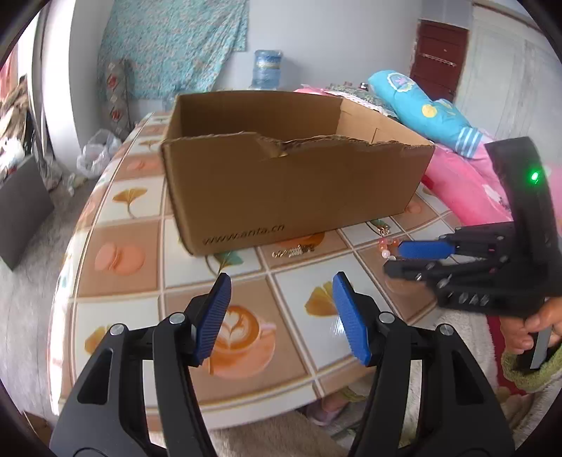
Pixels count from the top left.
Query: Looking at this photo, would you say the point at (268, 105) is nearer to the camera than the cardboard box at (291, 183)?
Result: No.
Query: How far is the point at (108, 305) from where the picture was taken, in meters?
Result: 0.132 meters.
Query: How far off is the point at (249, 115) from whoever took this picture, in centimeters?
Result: 32.0 centimeters.
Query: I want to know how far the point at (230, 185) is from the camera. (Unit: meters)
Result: 0.151 meters.
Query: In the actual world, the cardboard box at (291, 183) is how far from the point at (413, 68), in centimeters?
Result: 337.5 centimeters.
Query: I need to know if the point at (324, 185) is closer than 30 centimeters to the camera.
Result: Yes.
